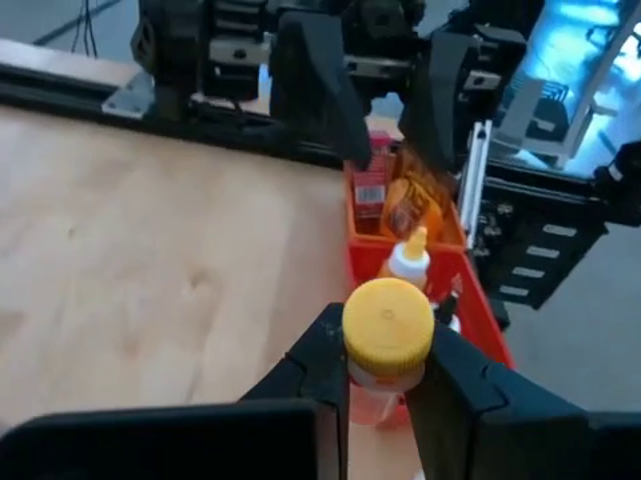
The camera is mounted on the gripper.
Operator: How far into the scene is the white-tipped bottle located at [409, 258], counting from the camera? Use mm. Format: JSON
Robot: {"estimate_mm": 309}
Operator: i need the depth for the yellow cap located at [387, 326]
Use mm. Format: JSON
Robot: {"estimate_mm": 82}
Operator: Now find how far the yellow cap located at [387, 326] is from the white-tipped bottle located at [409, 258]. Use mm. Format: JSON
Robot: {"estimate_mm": 233}
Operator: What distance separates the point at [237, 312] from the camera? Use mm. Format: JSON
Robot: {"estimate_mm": 373}
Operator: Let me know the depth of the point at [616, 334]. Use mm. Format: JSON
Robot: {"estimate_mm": 1556}
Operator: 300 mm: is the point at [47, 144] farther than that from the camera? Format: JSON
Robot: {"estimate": true}
